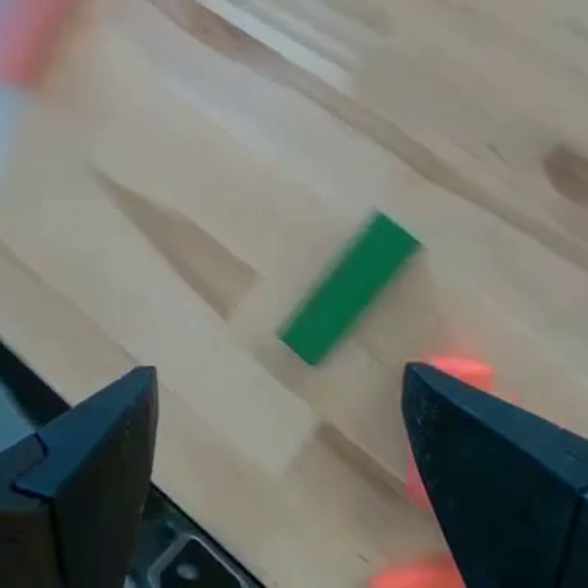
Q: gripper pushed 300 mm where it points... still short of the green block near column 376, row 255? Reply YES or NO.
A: NO
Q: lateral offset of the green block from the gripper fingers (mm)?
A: 53 mm to the right
